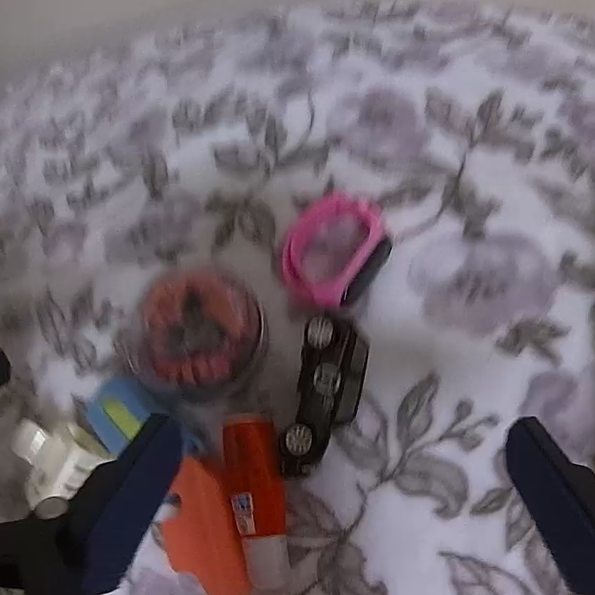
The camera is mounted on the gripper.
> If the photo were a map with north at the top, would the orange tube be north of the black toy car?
No.
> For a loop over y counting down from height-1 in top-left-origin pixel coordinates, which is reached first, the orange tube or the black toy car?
The orange tube.
